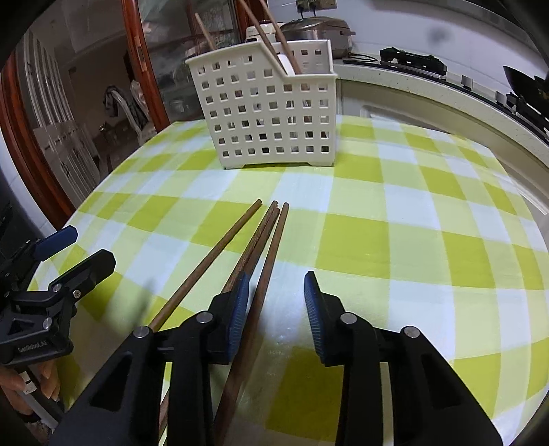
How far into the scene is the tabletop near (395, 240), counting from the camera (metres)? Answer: Roughly 0.155 metres from the viewpoint.
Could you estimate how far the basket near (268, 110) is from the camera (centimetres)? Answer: It's roughly 19.4 centimetres from the lens.
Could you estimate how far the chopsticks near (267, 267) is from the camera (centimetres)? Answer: 15.4 centimetres or so.
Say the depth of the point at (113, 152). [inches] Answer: Maybe 125.2 inches.
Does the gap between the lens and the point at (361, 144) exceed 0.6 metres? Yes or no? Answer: No
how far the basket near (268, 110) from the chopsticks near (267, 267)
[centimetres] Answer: About 15.5 centimetres, straight-line.
